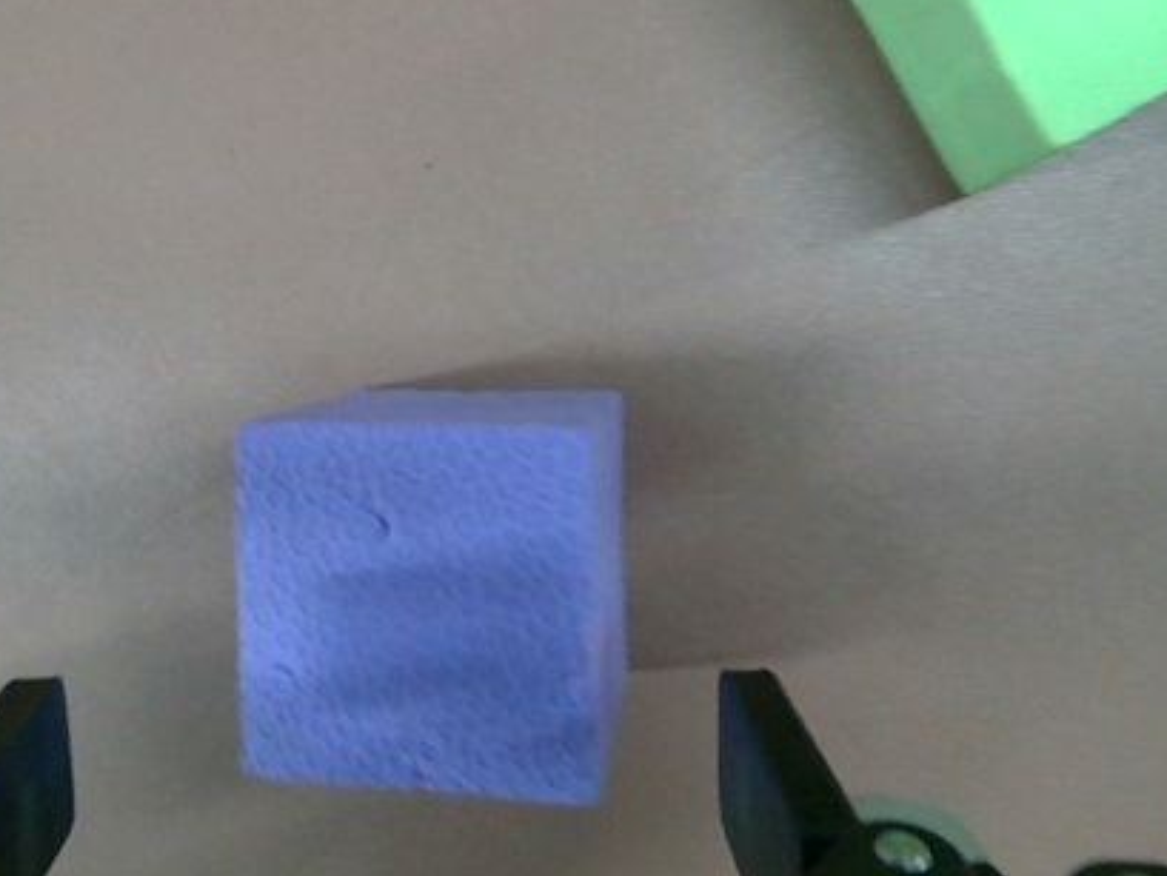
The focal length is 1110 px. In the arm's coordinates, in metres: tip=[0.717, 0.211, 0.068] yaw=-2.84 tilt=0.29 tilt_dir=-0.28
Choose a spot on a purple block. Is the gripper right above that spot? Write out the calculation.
Purple block: pixel (429, 592)
Going straight down, the gripper lands at: (396, 691)
Error right in the picture ≈ 0.005 m
Error up in the picture ≈ 0.015 m
Picture right, in the arm's axes = (cos(yaw), sin(yaw)) = (cos(-2.84), sin(-2.84)) = (-0.955, -0.297)
Picture up, in the arm's axes = (-sin(yaw), cos(yaw)) = (0.297, -0.955)
Move = error right × picture right + error up × picture up = 0.005 × (-0.955, -0.297) + 0.015 × (0.297, -0.955) = (0.000, -0.016) m
Goal = tip + move = (0.717, 0.211) + (0.000, -0.016) = (0.717, 0.195) m
Length of the move = √(0.000² + (-0.016)²) = 0.016 m
Lined up (within 0.02 m)? 0.016 < 0.02, so yes
